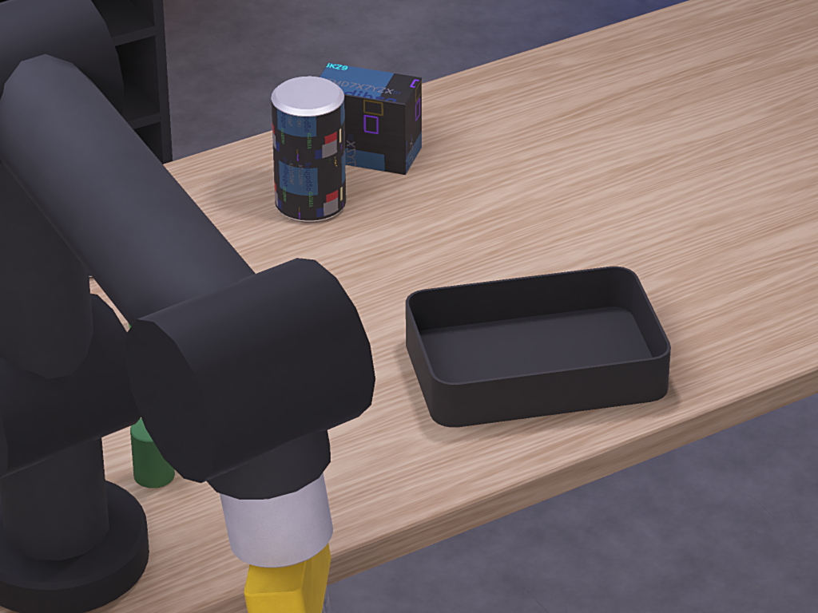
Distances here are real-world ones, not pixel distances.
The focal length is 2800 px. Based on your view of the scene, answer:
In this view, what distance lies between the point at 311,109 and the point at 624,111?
0.38 metres

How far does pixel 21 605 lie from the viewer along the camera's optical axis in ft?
6.98

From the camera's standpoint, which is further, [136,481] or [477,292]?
[477,292]

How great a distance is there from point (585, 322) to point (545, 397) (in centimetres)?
13.7

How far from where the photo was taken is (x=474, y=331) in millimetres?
2430

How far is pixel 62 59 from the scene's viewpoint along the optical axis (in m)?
1.90

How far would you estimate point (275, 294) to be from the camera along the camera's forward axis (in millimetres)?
1695

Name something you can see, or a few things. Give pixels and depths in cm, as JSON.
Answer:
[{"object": "box", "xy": [379, 117], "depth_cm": 261.1}, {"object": "tray", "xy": [536, 346], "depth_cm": 241.2}]

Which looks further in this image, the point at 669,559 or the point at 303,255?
the point at 669,559

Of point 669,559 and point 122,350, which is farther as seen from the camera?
point 669,559

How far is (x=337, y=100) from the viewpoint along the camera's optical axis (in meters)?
2.52

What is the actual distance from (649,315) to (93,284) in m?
0.50

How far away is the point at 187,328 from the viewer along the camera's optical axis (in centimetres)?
166.7

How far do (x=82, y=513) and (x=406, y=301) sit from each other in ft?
1.32

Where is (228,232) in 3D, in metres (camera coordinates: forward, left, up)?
(2.562, 0.166, 0.068)

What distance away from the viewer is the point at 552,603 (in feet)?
10.93

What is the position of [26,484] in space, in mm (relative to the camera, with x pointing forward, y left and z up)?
(2094, 286, -134)

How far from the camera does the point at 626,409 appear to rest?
92.27 inches
